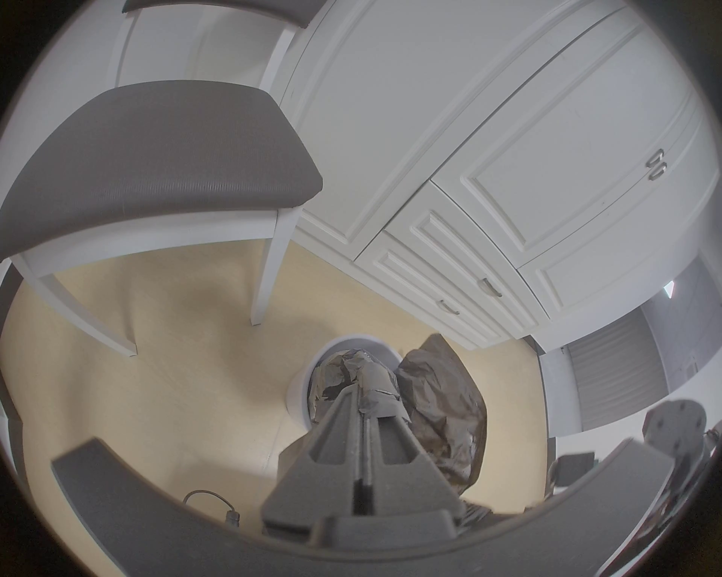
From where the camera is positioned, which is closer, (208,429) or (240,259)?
(208,429)

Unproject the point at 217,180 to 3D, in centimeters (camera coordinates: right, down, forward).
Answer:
(-11.2, -8.6, 11.9)

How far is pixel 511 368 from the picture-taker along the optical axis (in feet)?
3.835

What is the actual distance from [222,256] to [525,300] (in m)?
1.028

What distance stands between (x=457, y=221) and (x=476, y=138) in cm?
20.8

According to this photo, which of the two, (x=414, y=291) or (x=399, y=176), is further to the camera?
(x=414, y=291)

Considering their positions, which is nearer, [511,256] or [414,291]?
[511,256]

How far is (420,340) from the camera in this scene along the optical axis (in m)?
0.788

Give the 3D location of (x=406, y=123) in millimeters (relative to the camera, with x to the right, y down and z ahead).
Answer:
(96, -353, 327)

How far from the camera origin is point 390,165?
0.408m

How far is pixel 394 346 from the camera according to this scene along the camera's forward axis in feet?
2.292

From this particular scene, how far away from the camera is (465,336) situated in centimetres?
84.1

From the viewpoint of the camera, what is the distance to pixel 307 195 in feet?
0.578

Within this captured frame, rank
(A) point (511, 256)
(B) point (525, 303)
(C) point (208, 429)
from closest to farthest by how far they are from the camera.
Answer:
(C) point (208, 429), (A) point (511, 256), (B) point (525, 303)

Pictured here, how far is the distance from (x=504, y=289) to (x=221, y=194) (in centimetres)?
74.5

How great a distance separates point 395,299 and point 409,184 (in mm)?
463

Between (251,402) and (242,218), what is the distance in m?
0.424

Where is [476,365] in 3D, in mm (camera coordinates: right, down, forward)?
(630, 411, 927)

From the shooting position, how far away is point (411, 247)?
0.559m

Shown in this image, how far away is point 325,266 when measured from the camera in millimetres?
712

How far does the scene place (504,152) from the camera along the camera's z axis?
0.307 m

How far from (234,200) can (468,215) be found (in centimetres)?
50.8

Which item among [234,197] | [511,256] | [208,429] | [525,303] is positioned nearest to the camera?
[234,197]
